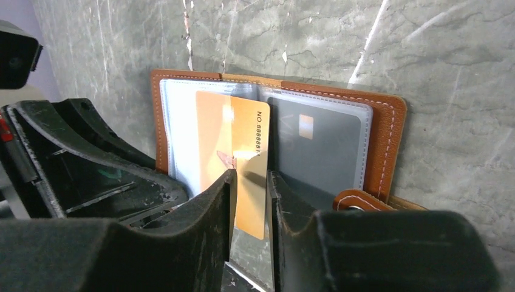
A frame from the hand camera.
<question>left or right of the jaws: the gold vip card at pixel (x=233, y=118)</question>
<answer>left</answer>
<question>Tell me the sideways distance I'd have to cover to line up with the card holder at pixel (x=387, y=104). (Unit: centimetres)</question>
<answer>right: 5.3 cm</answer>
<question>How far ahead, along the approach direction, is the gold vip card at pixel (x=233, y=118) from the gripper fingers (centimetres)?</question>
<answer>approx. 2.4 cm</answer>
